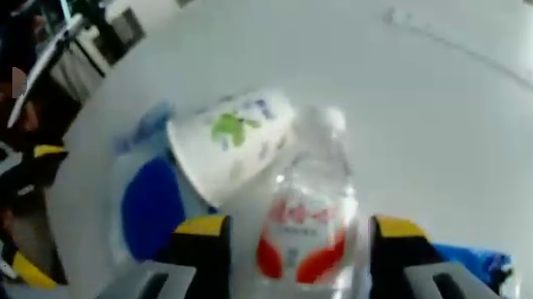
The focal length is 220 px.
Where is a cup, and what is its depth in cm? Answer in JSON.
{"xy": [221, 146], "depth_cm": 12.7}
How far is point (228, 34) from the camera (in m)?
0.299
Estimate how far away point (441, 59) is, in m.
0.219
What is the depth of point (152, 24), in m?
1.358
